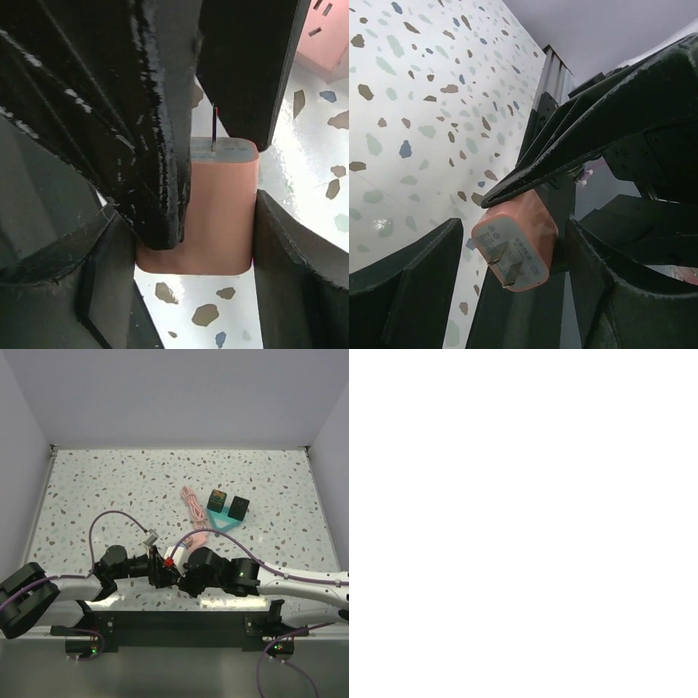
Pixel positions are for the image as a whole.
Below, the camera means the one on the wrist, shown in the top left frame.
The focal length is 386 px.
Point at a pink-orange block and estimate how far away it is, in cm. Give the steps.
Position in the image: (220, 181)
Endpoints: (192, 274), (203, 137)
Apparent size = √((203 − 192)² + (274 − 137)²) = 137 px
Physical size ≈ 4.7 cm
Distance from the camera = focal length × physical size ÷ apparent size = 386 × 4.7 ÷ 137 = 13.2 cm
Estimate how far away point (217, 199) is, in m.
0.122
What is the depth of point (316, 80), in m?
0.248
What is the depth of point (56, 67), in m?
0.070
